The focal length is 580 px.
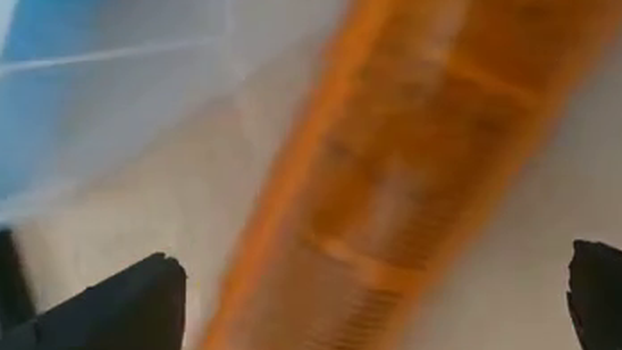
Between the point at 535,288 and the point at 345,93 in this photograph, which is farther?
the point at 535,288

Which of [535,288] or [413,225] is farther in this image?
[535,288]

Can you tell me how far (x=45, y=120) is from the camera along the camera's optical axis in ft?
0.71

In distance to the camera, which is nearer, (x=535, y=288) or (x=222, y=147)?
(x=535, y=288)

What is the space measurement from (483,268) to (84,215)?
16.7 centimetres

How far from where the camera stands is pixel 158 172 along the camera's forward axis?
8.28 inches

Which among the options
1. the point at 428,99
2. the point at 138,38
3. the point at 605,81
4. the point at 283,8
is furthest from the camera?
the point at 138,38

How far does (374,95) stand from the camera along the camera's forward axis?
10.4cm

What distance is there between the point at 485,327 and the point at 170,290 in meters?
0.09

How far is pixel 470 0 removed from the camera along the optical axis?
0.09 metres

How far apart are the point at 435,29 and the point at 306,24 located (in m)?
0.07

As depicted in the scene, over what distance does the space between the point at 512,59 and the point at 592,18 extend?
0.048ft

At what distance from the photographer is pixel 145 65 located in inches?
7.81

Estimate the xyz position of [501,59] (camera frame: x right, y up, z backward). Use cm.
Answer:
(3.2, 1.9, -9.6)

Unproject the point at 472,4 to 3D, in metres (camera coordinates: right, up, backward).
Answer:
(0.026, 0.027, -0.092)

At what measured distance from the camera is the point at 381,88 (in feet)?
0.34

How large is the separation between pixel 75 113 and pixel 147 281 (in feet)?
0.49

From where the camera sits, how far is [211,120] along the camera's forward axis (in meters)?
0.19

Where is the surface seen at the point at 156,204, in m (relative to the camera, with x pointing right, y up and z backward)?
(-0.057, -0.011, -0.214)

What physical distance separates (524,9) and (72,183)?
0.20 metres

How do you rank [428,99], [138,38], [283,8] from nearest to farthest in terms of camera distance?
[428,99] → [283,8] → [138,38]

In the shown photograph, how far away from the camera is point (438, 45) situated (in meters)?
0.10

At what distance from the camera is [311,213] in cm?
11.5
